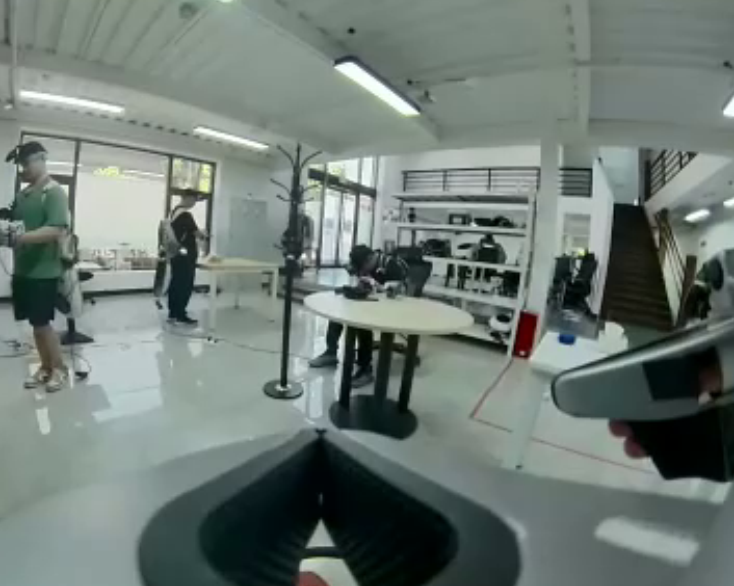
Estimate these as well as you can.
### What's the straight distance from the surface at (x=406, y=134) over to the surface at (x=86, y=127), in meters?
4.743m.

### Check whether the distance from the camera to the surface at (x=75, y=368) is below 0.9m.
No.

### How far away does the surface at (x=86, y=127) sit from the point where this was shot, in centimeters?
316.7cm.

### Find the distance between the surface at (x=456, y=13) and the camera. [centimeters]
176.2cm.

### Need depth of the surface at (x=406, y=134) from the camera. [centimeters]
424.8cm.

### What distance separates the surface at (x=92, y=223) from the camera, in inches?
144.6in.

